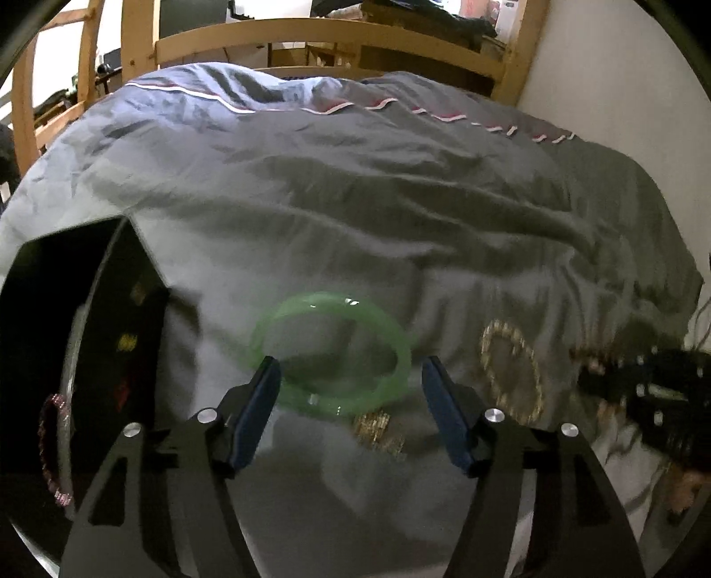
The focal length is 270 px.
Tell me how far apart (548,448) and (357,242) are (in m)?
0.153

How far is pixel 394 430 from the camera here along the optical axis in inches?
5.07

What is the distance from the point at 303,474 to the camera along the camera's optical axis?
0.108 metres

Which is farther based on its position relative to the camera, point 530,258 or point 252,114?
point 252,114

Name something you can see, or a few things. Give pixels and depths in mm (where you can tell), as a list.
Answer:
- white wall (599, 89)
- green bangle (331, 351)
- open black box (89, 311)
- grey duvet (400, 200): 200 mm
- pink bracelet (53, 449)

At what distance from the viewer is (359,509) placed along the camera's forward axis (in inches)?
3.94

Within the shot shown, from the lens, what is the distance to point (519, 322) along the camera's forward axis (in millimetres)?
175

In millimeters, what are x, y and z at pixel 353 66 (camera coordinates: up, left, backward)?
(692, -2, -611)

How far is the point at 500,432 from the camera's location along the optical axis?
2.58 inches

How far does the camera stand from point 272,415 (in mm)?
123

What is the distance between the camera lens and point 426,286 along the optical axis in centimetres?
17.6

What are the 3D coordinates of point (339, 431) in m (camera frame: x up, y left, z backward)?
(-0.067, 0.007, -0.125)

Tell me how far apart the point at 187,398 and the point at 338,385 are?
0.082m

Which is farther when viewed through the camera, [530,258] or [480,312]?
[530,258]

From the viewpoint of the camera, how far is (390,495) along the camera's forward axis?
0.107 m

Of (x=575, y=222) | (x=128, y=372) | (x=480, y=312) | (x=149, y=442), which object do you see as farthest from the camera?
(x=575, y=222)

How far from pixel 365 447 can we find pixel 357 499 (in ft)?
0.090

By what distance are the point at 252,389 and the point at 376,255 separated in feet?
0.372
